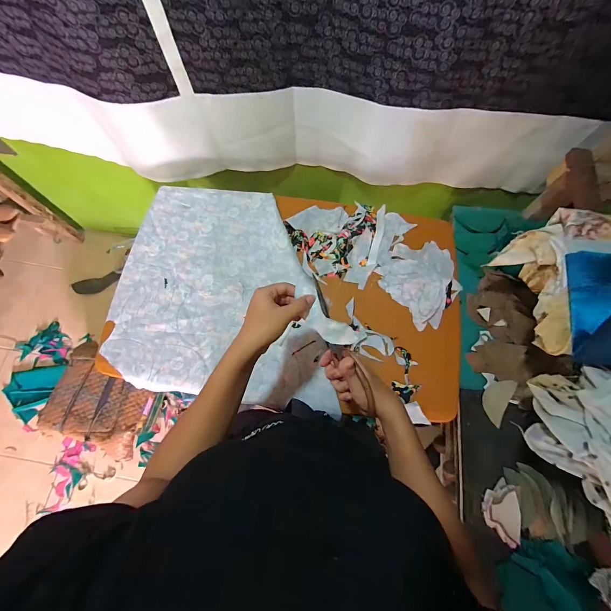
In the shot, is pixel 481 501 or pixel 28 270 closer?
pixel 481 501

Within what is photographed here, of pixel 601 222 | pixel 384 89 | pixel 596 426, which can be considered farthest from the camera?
pixel 384 89

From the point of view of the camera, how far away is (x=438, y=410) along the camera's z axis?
595 mm

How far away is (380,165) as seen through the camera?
0.814 metres

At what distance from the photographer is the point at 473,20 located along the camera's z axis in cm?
50.0

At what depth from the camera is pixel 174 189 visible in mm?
751

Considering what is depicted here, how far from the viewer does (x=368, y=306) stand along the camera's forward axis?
65.9 centimetres

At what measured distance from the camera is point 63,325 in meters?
1.387

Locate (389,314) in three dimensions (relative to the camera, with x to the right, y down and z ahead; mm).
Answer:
(183, 19, 658)

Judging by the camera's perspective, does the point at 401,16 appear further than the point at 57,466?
No

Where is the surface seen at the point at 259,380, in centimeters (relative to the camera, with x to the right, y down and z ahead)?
(-9.2, 14.9, 60.1)

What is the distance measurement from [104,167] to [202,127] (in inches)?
30.28

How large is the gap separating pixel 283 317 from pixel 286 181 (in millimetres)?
698

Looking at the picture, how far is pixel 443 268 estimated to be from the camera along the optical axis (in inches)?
26.76

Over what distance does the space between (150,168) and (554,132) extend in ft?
3.282

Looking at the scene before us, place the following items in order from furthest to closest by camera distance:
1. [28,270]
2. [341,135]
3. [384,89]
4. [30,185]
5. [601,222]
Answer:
[28,270], [30,185], [341,135], [384,89], [601,222]

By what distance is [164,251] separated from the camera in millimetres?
693

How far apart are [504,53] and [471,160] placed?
25.0cm

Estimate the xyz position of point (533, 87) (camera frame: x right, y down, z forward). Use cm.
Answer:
(45.2, -43.2, 59.5)

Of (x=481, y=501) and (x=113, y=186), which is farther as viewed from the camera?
(x=113, y=186)

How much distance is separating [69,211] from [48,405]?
2.730ft

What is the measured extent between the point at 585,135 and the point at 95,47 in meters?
1.023

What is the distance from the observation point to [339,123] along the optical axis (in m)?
0.745
